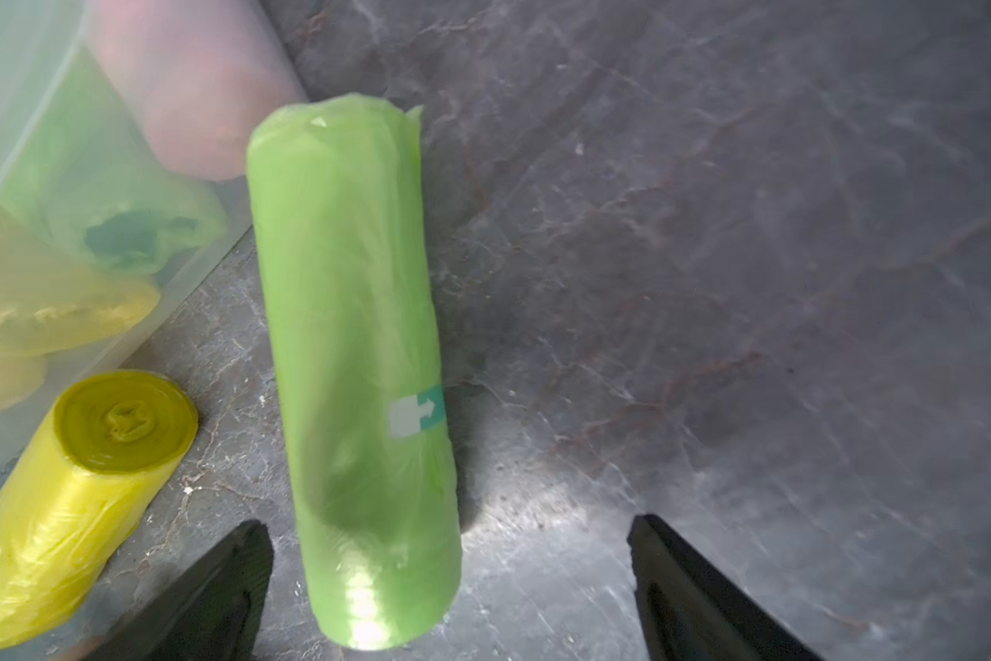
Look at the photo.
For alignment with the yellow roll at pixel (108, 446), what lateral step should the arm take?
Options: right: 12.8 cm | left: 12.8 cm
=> left: 12.8 cm
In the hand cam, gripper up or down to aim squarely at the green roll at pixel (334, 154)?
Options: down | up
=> up
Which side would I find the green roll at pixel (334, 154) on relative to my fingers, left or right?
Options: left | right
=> left
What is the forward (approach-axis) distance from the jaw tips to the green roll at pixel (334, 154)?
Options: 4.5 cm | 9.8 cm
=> 4.5 cm
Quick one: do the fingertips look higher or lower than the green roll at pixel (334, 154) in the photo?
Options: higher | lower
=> lower
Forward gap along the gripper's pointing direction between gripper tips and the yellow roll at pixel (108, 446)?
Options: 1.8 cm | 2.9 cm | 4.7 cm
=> 4.7 cm
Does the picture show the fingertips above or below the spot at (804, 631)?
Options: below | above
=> above
